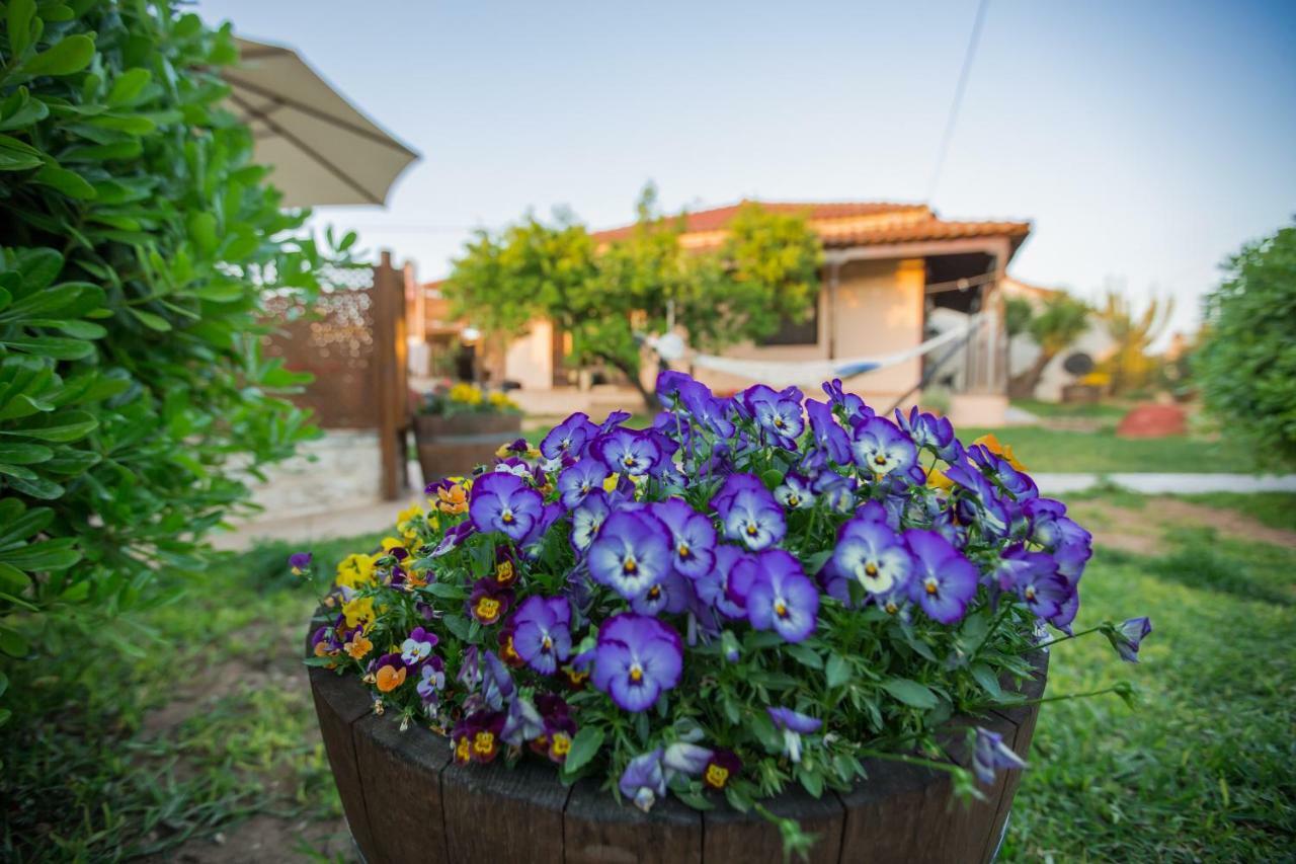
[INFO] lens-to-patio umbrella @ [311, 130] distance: 4.64 metres.
